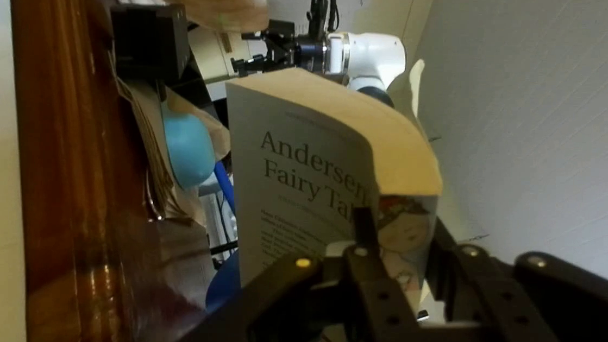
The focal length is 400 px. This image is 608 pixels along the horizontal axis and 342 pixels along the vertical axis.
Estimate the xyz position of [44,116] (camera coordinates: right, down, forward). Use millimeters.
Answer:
(-140, -29, 225)

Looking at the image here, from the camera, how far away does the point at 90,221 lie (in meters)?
0.21

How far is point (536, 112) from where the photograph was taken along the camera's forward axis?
2.24 meters

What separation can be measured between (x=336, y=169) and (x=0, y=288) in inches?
9.69

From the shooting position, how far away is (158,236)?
0.919 ft

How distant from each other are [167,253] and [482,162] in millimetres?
2838

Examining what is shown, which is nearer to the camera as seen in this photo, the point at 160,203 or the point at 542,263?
the point at 542,263

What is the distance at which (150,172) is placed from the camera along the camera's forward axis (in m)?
0.29

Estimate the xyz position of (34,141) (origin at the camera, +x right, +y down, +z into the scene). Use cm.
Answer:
(-14.2, -1.5, 21.8)

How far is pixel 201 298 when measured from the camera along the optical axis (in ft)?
1.14

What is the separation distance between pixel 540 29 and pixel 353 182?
2416mm

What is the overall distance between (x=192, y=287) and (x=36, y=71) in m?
0.19

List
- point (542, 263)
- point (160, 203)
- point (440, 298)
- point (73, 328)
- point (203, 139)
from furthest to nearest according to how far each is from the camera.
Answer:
point (203, 139) → point (160, 203) → point (73, 328) → point (440, 298) → point (542, 263)

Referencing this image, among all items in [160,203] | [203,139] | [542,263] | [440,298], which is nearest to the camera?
[542,263]

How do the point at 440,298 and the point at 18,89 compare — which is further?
the point at 18,89

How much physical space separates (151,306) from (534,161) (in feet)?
8.47

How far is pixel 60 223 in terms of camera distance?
0.20m

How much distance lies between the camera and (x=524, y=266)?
0.12 m

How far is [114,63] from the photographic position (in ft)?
0.96

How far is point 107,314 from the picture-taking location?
0.19m

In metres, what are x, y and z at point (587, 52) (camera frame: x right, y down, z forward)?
(1.364, -0.569, 1.871)

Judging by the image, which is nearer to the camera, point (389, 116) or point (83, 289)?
point (389, 116)

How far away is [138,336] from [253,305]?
0.432 ft
